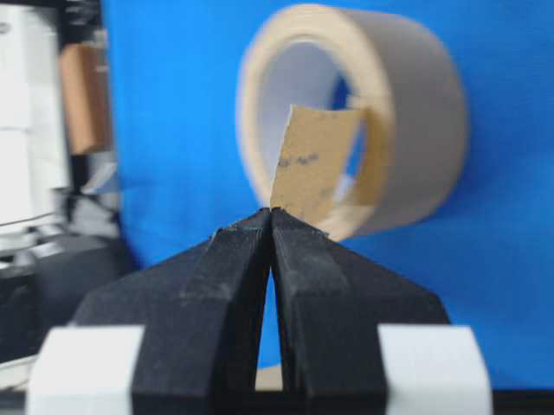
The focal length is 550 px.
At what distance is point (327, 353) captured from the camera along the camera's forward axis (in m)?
0.067

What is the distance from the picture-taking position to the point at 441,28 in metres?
0.232

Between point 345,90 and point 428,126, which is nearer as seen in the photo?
point 428,126

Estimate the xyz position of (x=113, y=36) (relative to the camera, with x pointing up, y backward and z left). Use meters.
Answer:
(0.155, -0.510, 0.142)

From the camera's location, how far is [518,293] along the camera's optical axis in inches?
8.89

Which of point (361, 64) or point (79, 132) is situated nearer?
point (361, 64)

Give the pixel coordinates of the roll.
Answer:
[416, 111]

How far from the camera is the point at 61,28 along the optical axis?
2.023ft

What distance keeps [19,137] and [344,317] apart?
320.2cm

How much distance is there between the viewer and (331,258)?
98mm

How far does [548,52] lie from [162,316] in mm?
185

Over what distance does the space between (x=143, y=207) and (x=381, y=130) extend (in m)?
0.347

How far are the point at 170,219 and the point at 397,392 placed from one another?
42.2 cm

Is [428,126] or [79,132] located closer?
[428,126]

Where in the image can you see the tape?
[311,159]

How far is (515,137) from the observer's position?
21.4cm

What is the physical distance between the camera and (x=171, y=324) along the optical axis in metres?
0.070

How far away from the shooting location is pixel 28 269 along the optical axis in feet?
1.728

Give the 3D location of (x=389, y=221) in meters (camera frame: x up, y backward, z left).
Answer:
(-0.008, -0.237, -0.053)
